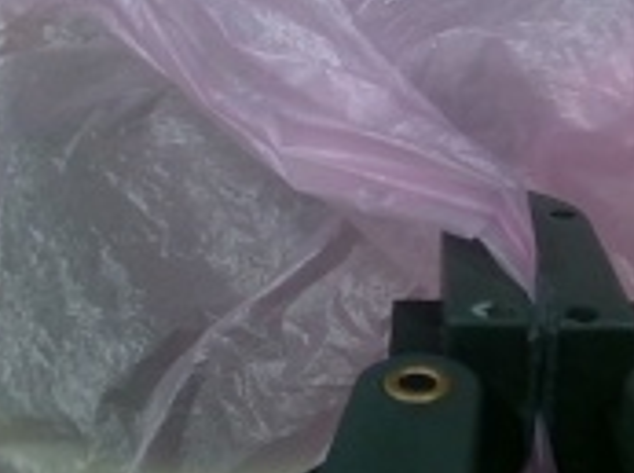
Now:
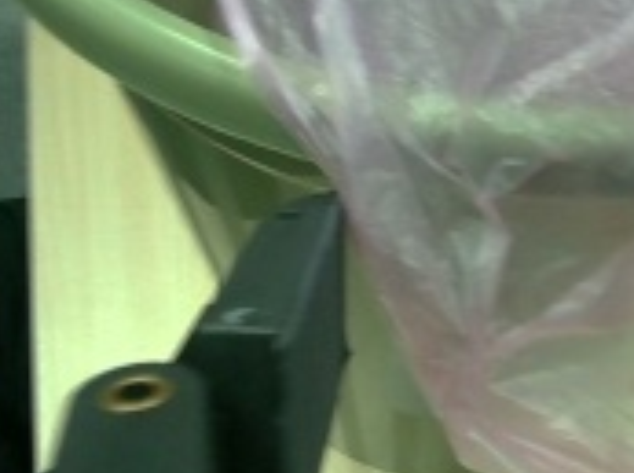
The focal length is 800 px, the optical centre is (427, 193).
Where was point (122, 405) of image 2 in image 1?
on the gripper
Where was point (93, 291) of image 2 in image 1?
out of view
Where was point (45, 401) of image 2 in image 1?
out of view
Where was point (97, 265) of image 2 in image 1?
out of view
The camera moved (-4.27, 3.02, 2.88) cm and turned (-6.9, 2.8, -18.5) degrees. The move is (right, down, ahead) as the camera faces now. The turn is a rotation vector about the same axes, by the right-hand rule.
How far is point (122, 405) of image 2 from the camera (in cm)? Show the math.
Same point in image 1: it moves with the camera, so can't triangulate
Depth by eye ≈ 6.4 cm
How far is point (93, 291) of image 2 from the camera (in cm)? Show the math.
Same point in image 1: out of view, so can't triangulate
Depth by eye ≈ 30.4 cm
